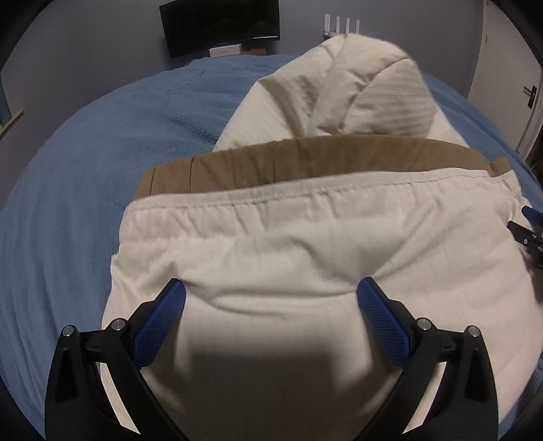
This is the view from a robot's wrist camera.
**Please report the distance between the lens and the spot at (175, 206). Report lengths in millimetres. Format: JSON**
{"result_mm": 109}

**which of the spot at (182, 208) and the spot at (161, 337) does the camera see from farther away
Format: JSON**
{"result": "spot at (182, 208)"}

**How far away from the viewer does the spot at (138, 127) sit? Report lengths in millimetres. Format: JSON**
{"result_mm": 248}

